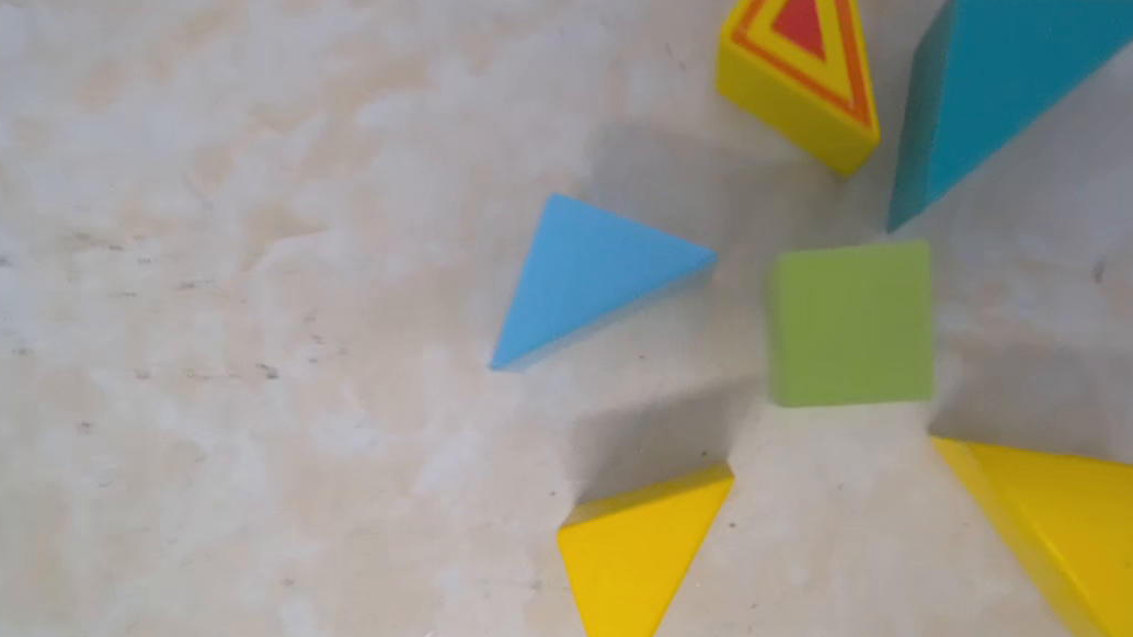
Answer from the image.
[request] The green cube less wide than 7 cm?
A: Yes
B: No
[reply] A
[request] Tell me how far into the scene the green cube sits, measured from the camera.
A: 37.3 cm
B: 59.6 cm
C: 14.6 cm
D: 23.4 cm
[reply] C
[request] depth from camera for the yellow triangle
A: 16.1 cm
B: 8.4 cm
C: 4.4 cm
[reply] A
